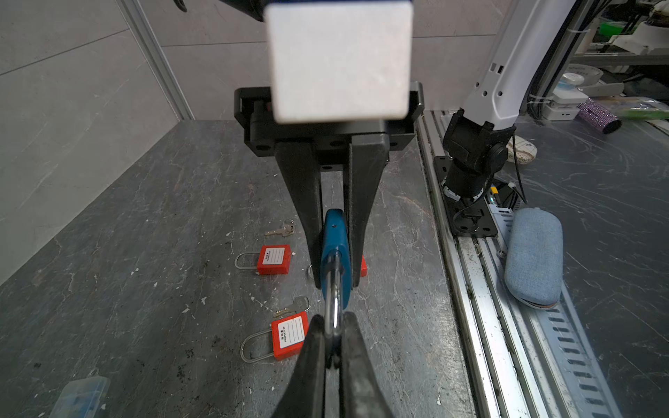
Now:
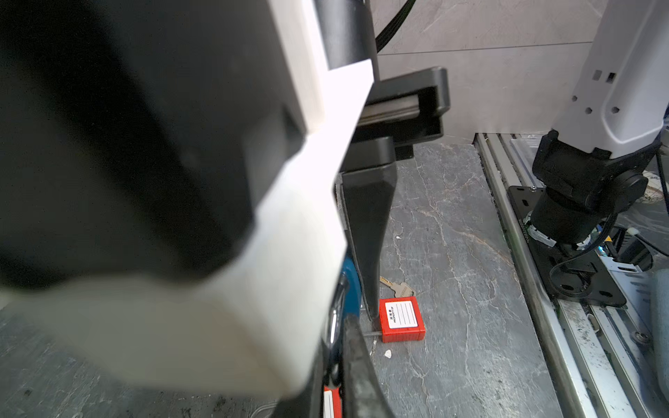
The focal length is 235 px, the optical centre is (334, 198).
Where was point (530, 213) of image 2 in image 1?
[446, 176]
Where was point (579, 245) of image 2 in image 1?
[475, 197]
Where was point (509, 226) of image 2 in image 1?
[433, 188]
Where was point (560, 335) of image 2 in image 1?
[457, 260]
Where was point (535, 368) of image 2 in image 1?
[437, 282]
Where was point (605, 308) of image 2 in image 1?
[485, 239]
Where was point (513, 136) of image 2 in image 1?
[443, 113]
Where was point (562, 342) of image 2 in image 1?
[456, 264]
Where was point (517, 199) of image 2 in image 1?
[439, 166]
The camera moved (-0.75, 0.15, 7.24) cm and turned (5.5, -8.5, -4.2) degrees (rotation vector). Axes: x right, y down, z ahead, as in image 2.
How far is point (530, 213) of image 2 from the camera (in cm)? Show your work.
Match in image 1: (446, 176)
Lens distortion: small
Corrected for the turn = (446, 176) rotated by (-5.5, 8.5, 4.2) degrees = (493, 208)
Shift in x = 493 - 530 = -37 px
Pixels from centre = 493 - 334 = 159 px
Depth = (focal length × move right - pixels from centre × move ahead) / shift = (235 × (-0.75) - 159 × 7.24) / (-37) = (-176.25 - 1151.16) / (-37) = -1327.41 / (-37) = 35.9 cm
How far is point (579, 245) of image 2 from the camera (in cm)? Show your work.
Match in image 1: (475, 197)
Lens distortion: small
Corrected for the turn = (475, 197) rotated by (-5.5, 8.5, 4.2) degrees = (527, 234)
Shift in x = 527 - 579 = -52 px
Pixels from centre = 527 - 334 = 193 px
Depth = (focal length × move right - pixels from centre × move ahead) / shift = (235 × (-0.75) - 193 × 7.24) / (-52) = (-176.25 - 1397.32) / (-52) = -1573.57 / (-52) = 30.3 cm
